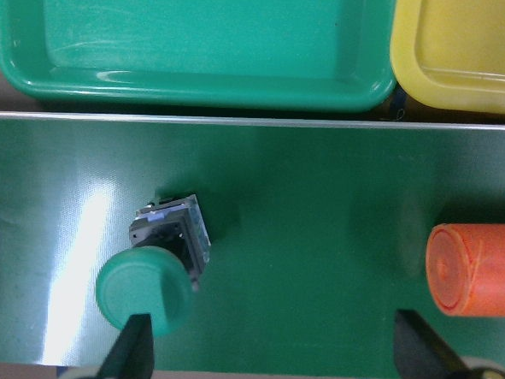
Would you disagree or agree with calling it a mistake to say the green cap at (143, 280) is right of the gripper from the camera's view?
agree
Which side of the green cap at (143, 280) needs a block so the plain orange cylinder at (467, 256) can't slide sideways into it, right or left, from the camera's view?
right
